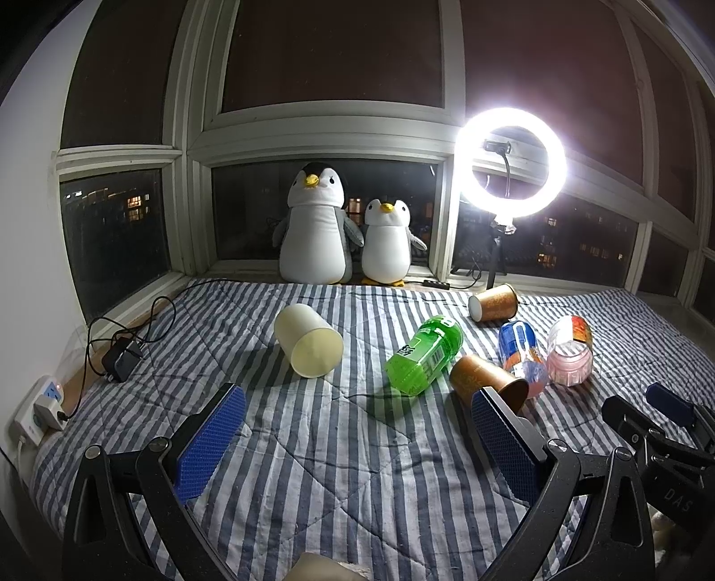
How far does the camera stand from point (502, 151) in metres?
0.53

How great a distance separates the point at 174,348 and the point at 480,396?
1.509 ft

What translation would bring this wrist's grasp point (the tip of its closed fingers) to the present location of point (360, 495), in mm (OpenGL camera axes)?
(2, -142, -78)

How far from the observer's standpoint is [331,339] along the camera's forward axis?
0.35m

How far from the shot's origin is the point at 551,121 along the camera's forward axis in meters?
0.54

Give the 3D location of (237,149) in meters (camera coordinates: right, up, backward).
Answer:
(-0.319, 0.407, -0.594)

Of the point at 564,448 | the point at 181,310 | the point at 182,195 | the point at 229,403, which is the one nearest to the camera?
the point at 564,448

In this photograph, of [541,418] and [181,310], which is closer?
[541,418]

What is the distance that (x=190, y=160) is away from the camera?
1.966ft

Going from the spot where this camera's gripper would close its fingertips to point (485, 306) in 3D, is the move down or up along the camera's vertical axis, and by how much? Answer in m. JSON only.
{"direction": "up", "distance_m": 0.029}

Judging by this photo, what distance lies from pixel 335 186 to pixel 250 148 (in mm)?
264

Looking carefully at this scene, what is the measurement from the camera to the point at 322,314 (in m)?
0.52

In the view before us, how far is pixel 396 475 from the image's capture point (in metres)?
0.23

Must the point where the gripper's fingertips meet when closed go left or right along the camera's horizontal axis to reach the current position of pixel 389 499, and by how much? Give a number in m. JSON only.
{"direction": "right", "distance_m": 0.029}

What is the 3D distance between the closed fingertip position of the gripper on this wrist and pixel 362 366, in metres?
0.26

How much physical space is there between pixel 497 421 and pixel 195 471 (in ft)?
0.35

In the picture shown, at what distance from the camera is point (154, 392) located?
0.29 m

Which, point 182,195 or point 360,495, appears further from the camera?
point 182,195

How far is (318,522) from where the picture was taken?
18.0cm

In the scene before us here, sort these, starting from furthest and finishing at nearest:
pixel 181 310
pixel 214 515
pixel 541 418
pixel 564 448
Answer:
pixel 181 310
pixel 541 418
pixel 214 515
pixel 564 448

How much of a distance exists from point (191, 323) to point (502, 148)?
0.81 m

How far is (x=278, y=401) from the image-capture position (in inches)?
12.28

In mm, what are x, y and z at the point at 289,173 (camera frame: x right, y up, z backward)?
(-190, 358, -682)

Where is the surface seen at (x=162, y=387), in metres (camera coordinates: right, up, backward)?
(-0.276, -0.118, -0.302)

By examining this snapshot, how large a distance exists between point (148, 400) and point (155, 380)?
43 millimetres

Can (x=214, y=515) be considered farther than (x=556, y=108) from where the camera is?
No

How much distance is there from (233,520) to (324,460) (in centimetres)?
11.3
